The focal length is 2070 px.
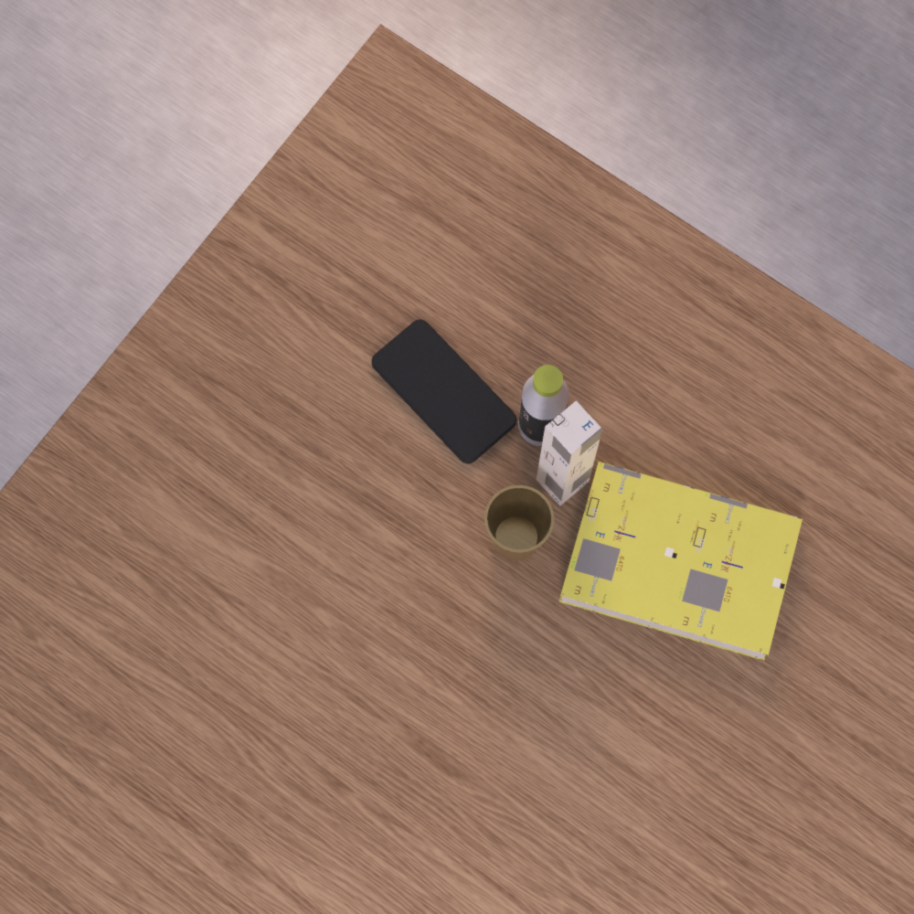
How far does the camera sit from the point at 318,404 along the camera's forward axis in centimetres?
222.0

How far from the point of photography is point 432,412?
2210 mm

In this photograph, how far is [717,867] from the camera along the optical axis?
208.0 cm

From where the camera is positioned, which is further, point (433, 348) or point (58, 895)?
point (433, 348)

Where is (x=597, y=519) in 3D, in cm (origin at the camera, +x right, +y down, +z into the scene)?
(14.6, 6.5, 215.7)

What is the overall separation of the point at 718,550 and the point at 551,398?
24.2 cm

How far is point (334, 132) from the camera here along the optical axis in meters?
2.31

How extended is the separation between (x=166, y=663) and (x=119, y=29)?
58.67 inches

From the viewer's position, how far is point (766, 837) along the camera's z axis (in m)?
2.09

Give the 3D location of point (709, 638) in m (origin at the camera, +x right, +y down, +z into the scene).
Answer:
(0.259, 0.186, 2.122)

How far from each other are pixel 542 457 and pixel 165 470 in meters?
0.41

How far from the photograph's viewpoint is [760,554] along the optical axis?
2.15 meters

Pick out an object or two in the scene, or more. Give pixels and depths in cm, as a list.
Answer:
- box [568,452]: 202.0 cm
- cup [518,521]: 218.0 cm

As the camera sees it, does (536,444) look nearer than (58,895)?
No

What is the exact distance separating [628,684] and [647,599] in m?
0.09

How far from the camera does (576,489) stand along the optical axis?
2.18 m

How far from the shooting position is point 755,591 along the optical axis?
7.008 feet
